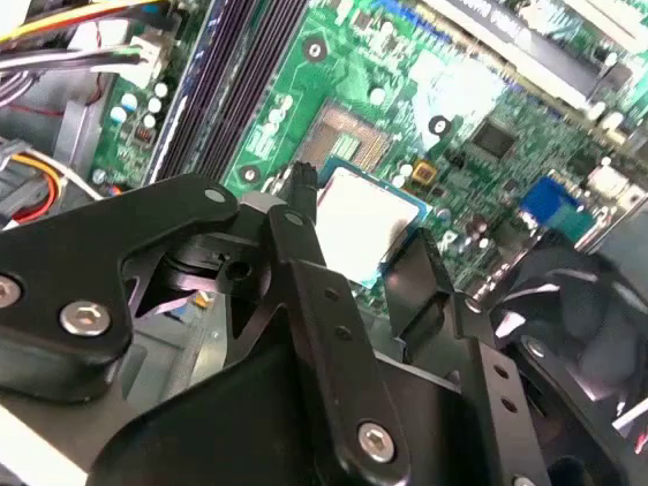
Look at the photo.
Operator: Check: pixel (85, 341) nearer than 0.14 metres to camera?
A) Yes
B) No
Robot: A
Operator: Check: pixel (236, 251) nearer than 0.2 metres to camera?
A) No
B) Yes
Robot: B
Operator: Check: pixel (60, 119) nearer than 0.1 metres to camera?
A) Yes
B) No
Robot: B
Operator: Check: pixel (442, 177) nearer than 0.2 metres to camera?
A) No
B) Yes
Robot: A
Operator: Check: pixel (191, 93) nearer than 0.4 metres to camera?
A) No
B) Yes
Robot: B
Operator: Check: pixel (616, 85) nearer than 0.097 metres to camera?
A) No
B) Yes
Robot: A
